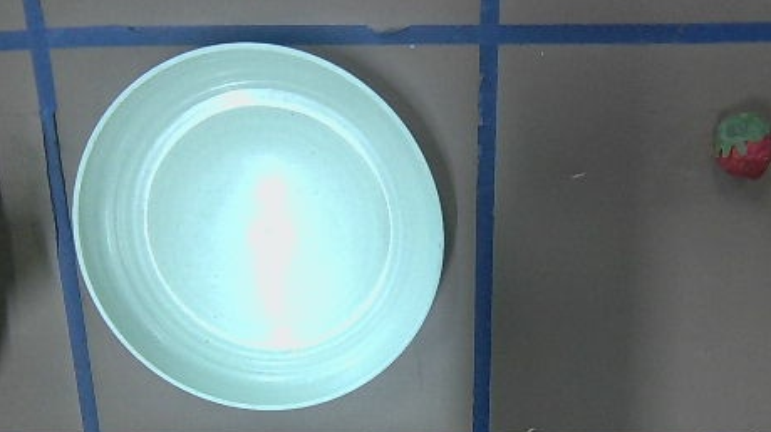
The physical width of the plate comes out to 0.197 meters.
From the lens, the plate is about 0.437 meters away.
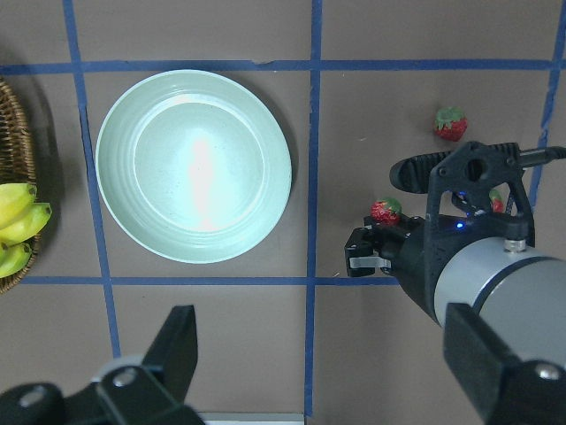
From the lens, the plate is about 0.435 meters away.
